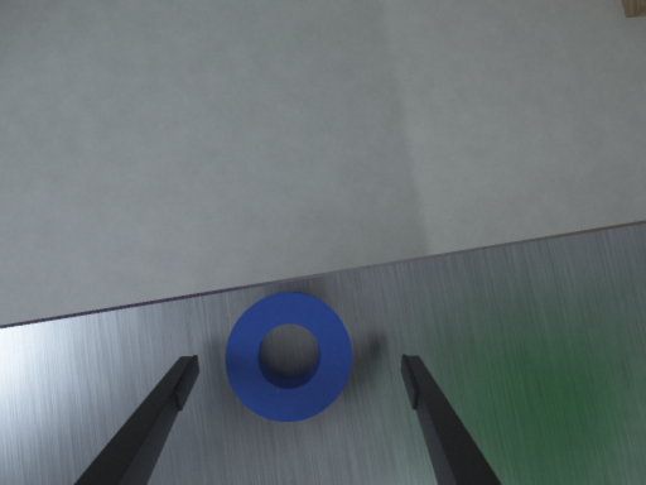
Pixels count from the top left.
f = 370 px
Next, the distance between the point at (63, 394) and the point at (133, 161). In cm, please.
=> approximately 99.3 cm
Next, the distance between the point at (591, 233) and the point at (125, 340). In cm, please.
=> approximately 27.7 cm
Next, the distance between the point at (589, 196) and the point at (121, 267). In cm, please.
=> approximately 139.7 cm
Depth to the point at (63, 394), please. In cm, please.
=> approximately 19.4 cm
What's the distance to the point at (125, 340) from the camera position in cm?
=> approximately 19.9 cm
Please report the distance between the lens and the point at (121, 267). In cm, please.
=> approximately 101.9 cm
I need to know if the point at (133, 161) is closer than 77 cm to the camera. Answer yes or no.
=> no
